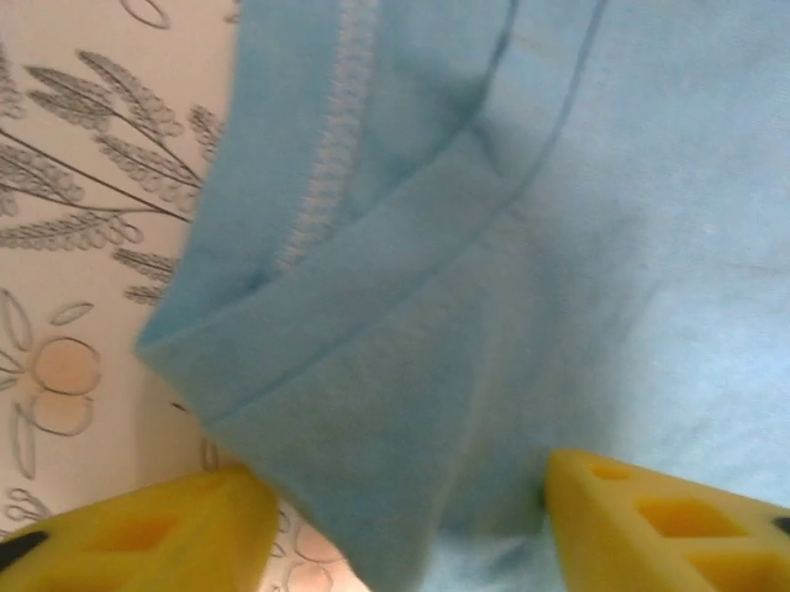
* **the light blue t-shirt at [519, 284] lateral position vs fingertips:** Right 2.2 cm
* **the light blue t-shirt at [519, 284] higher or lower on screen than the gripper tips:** Higher
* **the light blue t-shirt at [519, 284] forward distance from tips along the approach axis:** 1.8 cm
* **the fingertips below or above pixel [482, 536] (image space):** Above
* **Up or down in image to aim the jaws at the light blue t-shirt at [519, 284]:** Up
